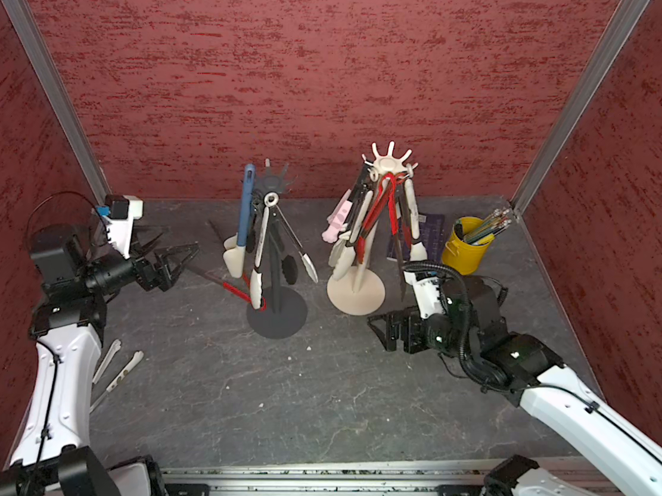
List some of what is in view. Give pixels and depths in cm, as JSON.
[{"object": "scalloped steel serving tongs", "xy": [343, 251], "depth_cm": 82.2}, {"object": "red looped long steel tongs", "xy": [397, 180], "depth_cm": 72.2}, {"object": "small red silicone tongs", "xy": [391, 178], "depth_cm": 70.5}, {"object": "pink handled tweezers tongs", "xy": [336, 222], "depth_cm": 80.0}, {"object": "cream utensil rack stand", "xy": [356, 292], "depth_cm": 103.8}, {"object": "purple book", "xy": [432, 229], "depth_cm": 116.0}]
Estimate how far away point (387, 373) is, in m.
0.919
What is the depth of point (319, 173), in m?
1.180
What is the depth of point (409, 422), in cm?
85.7
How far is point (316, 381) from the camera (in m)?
0.907
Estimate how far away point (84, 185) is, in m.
1.164
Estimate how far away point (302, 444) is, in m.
0.828
